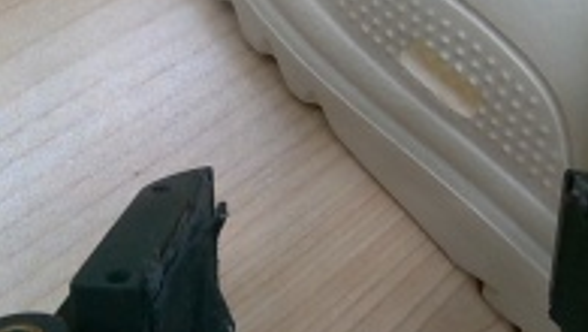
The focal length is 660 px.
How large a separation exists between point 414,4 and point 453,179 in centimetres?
3.8

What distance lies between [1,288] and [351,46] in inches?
3.44

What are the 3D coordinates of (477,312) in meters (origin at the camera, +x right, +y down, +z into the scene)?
(0.046, 0.037, 0.160)

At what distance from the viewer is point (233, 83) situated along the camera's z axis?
15.8 centimetres

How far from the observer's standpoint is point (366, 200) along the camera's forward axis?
159 mm

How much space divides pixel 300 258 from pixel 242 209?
0.057ft

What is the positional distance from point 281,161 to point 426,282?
0.046 meters

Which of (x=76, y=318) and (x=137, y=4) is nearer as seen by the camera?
(x=76, y=318)

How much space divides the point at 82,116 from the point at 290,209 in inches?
2.00

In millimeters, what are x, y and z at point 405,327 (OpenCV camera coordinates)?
(27, 39, 154)

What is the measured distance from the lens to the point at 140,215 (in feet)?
0.292

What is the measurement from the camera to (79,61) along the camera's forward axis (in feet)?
0.491

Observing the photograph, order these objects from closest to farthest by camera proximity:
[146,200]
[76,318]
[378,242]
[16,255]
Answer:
1. [76,318]
2. [146,200]
3. [16,255]
4. [378,242]

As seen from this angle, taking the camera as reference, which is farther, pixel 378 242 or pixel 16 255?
pixel 378 242

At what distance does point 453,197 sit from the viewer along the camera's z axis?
0.465 ft

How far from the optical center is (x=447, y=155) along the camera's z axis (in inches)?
5.38

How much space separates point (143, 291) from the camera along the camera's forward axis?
72 millimetres

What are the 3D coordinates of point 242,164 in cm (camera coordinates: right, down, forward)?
(-1.2, 0.0, 15.4)

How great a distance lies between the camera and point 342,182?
0.159m

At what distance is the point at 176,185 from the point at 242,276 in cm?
5.3

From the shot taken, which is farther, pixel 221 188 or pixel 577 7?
pixel 221 188

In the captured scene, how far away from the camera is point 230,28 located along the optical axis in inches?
6.32

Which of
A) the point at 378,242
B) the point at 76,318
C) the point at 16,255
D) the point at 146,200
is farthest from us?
the point at 378,242
